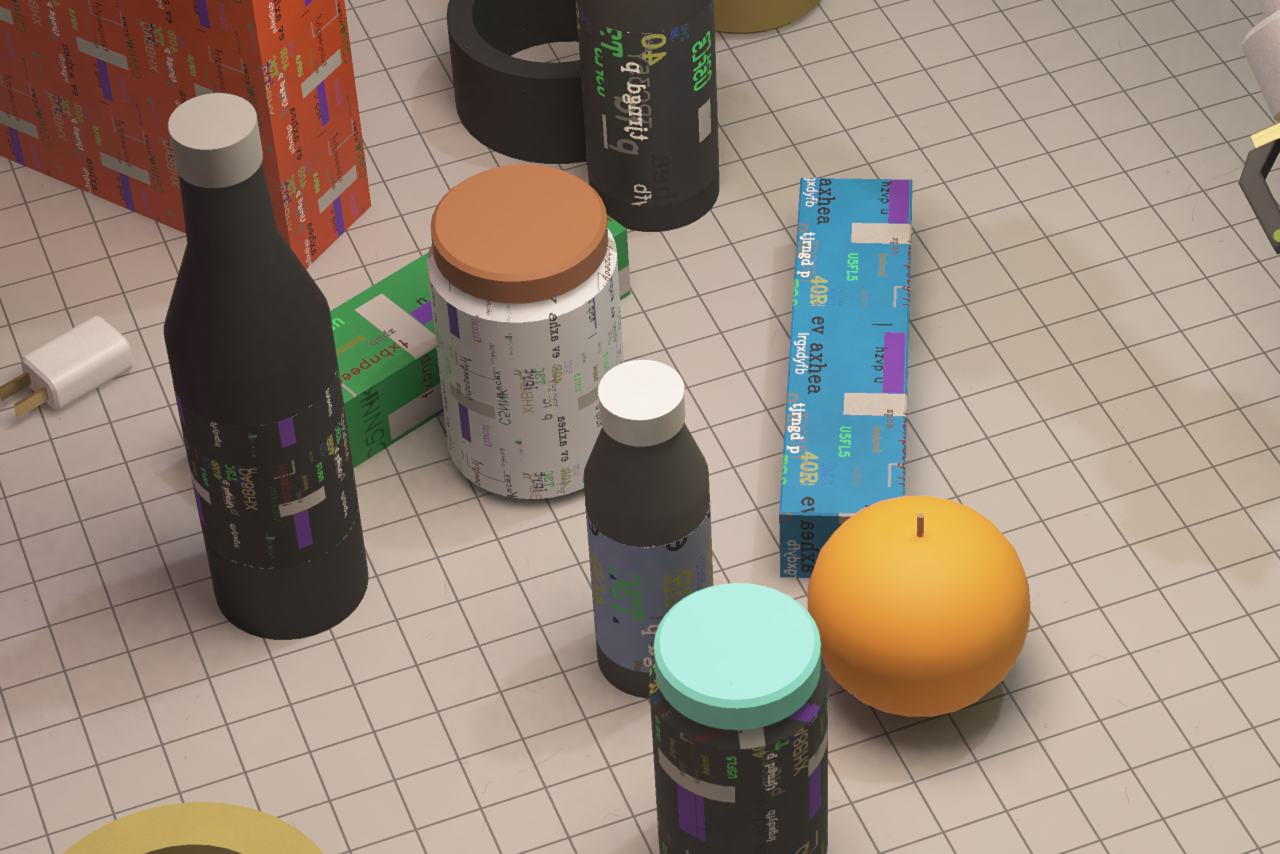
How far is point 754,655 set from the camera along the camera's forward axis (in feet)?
3.56

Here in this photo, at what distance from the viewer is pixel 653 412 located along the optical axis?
1.13 metres

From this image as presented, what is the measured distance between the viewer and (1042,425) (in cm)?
131.7

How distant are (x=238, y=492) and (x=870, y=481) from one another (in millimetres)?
240

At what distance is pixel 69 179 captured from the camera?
1.45m

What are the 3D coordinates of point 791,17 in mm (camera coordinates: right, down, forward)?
(69, -188, 1502)

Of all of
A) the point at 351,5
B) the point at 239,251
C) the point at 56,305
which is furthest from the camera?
the point at 351,5

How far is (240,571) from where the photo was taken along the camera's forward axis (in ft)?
4.03

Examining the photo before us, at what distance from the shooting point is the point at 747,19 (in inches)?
58.84

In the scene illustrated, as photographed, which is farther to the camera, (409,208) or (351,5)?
(351,5)

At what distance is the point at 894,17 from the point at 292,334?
1.493ft

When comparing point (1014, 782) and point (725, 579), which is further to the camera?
point (725, 579)

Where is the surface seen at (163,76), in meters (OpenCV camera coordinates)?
(-0.197, -0.145, 1.357)

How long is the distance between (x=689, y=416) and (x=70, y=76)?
30.7 centimetres

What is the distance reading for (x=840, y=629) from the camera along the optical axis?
117.4cm

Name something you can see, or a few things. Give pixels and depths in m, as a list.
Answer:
- jar (523, 325): 1.226 m
- bottle (643, 517): 1.155 m

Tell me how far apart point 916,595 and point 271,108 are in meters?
0.36

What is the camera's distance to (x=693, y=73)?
1358mm
